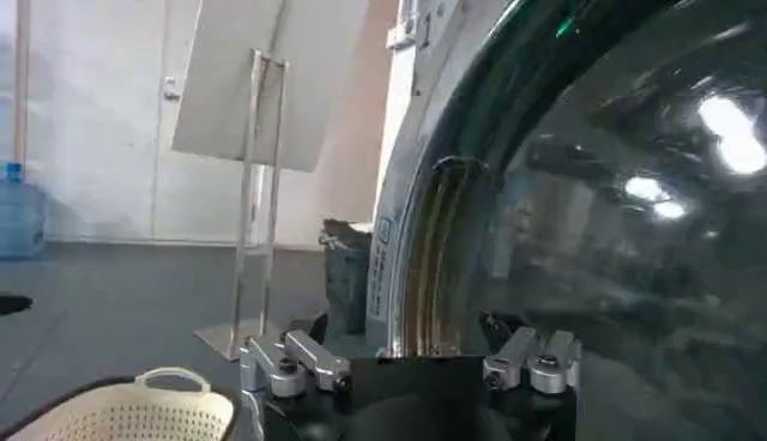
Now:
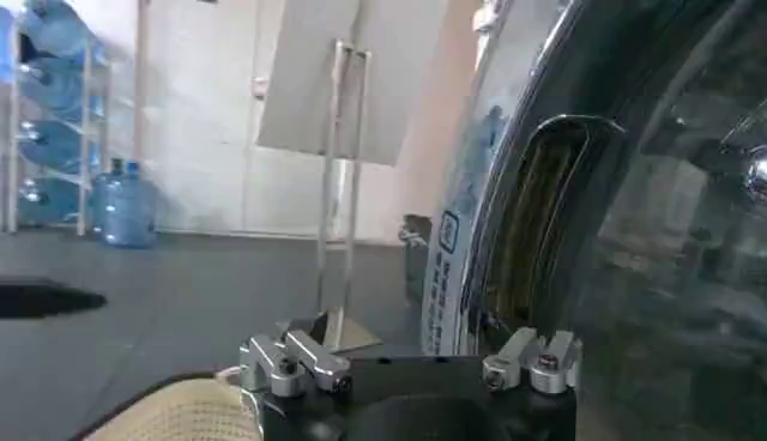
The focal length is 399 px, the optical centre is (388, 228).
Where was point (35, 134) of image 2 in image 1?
out of view
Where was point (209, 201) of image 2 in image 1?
[111, 207]
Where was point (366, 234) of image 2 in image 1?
[284, 239]
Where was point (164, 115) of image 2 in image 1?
[56, 112]
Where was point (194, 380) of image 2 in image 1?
[115, 385]
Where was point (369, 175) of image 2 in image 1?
[288, 180]
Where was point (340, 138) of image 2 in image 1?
[259, 145]
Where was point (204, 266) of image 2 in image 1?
[107, 277]
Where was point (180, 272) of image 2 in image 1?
[78, 284]
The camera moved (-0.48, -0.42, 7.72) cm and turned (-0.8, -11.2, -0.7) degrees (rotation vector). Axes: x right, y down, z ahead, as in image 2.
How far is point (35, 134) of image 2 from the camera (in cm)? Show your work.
Match in image 1: out of view, so can't triangulate
Estimated depth ~ 263.6 cm
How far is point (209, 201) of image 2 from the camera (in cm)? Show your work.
Match in image 1: (111, 207)
Lens distortion: small
With the camera's turn undone = (111, 207) rotated by (0.8, 11.2, 0.7) degrees = (214, 201)
Shift in x = 214 - 209 = 5 px, too small to triangulate
Estimated depth ~ 306.4 cm
